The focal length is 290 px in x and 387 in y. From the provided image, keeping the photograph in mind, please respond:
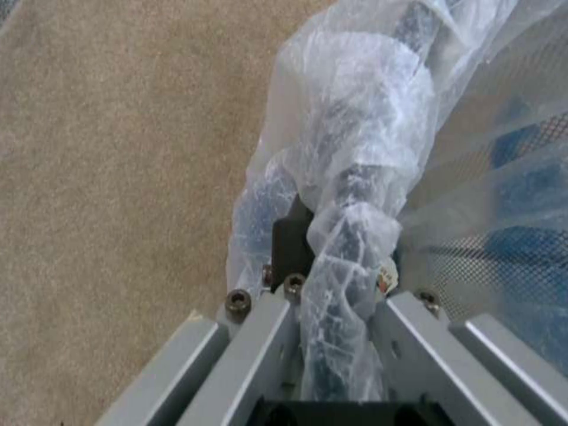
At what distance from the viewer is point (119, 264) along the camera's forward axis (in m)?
0.368

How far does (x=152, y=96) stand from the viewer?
0.409 metres

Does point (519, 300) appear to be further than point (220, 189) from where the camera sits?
No

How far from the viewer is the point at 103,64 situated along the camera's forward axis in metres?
0.401

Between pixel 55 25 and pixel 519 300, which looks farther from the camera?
pixel 55 25

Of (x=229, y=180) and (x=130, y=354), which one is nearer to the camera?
(x=130, y=354)

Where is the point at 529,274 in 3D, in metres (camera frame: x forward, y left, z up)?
(0.193, -0.166, -0.029)

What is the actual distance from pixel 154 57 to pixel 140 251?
20.9 cm

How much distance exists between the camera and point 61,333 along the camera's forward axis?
1.130 feet

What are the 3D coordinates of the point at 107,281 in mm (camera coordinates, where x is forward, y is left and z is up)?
(362, 221, -62)

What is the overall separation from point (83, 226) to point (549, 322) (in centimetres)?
47.0

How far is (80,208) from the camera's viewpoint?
0.374 metres

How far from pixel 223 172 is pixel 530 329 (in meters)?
0.353

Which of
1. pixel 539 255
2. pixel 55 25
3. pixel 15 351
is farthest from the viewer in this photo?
pixel 55 25

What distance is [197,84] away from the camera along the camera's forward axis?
0.422 meters

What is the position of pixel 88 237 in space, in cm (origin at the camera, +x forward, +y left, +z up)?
(36.9, 25.0, -2.0)

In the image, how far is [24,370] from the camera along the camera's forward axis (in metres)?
0.333

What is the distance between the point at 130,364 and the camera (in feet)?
1.168

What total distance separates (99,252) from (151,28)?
0.817ft

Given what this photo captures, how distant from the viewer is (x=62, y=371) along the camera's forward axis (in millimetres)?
340

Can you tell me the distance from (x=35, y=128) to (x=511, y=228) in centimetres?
52.6

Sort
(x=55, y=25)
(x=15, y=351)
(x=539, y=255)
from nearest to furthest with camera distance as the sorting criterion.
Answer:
1. (x=539, y=255)
2. (x=15, y=351)
3. (x=55, y=25)

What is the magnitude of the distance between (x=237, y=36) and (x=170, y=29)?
0.319ft
